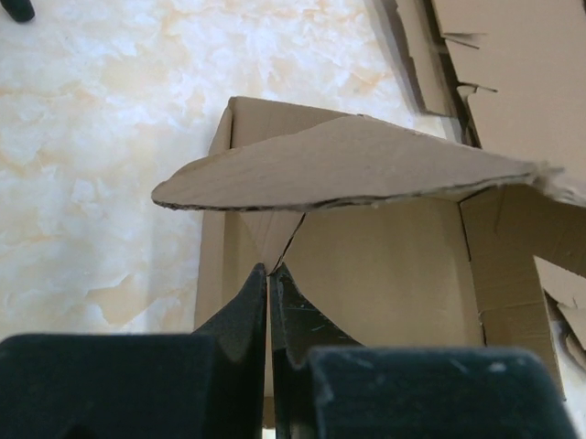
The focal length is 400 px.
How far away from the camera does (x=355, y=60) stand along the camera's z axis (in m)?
0.42

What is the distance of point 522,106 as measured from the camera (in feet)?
1.53

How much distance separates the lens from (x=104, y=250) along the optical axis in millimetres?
256

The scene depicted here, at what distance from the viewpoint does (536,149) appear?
17.64 inches

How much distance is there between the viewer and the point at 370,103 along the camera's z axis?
0.40 m

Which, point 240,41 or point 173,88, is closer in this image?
point 173,88

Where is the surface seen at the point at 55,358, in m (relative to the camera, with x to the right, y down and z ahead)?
(-0.020, 0.012, 0.032)

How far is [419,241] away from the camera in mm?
365

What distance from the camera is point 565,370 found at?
38.9 cm

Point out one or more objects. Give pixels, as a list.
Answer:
- overhanging lid (352,165)

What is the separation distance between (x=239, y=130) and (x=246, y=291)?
0.527ft

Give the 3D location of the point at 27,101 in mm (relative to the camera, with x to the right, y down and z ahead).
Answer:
(-187, -84, 266)

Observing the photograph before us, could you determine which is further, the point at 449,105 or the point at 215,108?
the point at 449,105

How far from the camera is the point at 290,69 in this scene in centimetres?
37.6

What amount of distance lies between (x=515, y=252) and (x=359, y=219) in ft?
0.42

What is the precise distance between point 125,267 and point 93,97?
13.3cm

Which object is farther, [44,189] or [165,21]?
[165,21]

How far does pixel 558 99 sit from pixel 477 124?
176 mm
